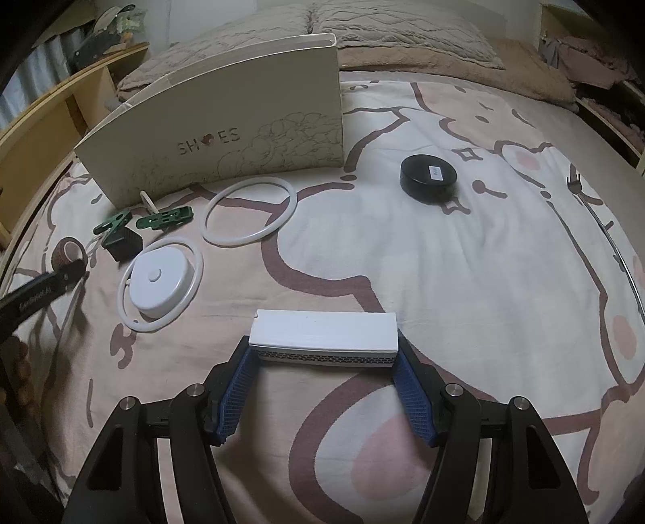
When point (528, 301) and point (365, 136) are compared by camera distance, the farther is point (365, 136).
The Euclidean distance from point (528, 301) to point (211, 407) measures 18 cm.
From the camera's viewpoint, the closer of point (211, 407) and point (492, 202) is point (211, 407).
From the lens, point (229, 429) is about 7 cm away.
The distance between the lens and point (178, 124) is 16 cm.
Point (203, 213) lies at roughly 19 cm from the camera.
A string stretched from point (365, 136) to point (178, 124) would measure 19 cm.
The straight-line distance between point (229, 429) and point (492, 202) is 23 cm.
